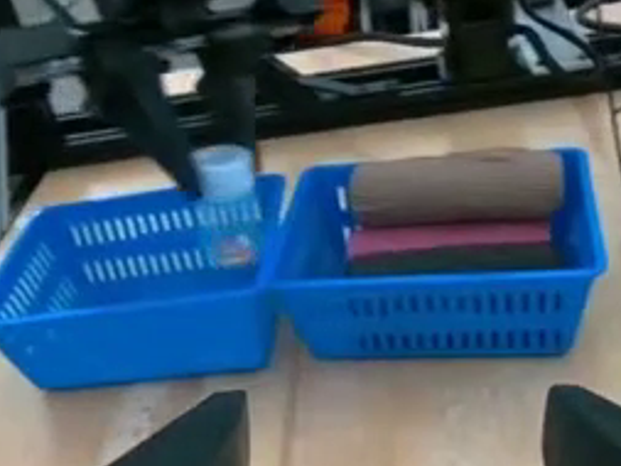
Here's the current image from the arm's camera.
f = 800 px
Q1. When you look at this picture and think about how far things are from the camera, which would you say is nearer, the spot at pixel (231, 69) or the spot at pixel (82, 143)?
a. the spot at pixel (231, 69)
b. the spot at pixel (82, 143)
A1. a

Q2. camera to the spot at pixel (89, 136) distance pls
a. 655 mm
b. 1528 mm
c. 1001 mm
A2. a

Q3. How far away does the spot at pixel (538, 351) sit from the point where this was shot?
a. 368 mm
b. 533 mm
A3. a

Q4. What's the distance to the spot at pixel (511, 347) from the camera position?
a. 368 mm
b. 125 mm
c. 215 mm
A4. a

